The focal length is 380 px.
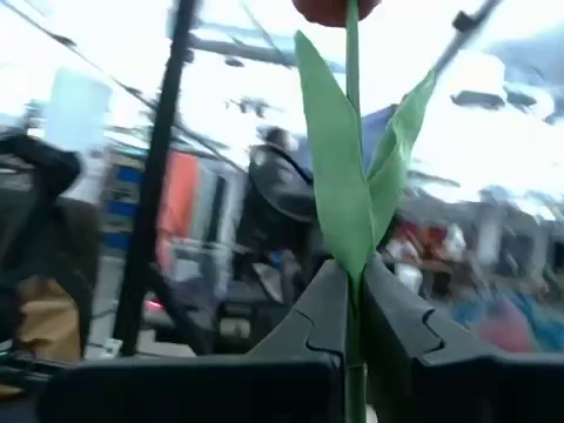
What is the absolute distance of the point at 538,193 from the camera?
3556 millimetres

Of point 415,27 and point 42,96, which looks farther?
point 42,96

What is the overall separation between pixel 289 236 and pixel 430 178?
3592 mm

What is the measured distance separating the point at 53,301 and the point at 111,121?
8.667 ft

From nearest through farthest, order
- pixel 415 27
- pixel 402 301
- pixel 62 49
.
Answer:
pixel 402 301, pixel 415 27, pixel 62 49

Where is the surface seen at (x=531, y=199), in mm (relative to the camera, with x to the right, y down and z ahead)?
(2484, -122, 3569)

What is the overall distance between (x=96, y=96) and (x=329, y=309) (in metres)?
3.860

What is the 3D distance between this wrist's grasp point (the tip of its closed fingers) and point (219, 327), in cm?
22.7

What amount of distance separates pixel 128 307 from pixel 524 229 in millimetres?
3956

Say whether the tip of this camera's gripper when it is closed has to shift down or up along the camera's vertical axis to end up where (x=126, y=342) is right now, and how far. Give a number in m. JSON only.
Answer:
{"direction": "down", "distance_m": 0.185}

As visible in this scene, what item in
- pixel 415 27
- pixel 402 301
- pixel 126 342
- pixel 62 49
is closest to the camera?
pixel 402 301

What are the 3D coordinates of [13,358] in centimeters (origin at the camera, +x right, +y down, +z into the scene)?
(-54.7, 30.3, 82.7)

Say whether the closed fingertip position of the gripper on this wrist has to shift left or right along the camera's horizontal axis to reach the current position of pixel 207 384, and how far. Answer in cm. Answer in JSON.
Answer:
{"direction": "left", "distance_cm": 2.7}

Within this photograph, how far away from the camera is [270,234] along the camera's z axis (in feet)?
1.226

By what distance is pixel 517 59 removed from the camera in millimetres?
3035

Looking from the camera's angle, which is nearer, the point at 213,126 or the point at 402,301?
the point at 402,301

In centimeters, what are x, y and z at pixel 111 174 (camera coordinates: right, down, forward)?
(-149.1, -32.4, 349.3)

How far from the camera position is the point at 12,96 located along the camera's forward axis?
324.6 centimetres

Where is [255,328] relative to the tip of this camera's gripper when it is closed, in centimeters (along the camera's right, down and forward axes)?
(-4.1, 7.4, 19.8)

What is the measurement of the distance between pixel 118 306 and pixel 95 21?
3.381 metres

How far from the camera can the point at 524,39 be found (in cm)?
278.9

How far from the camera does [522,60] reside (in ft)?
9.966

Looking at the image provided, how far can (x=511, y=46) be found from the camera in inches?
114.68

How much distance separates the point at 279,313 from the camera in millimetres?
310

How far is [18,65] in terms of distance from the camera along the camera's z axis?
3226mm

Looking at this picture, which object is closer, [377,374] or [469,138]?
[377,374]

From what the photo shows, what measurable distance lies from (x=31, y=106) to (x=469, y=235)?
13.331 ft
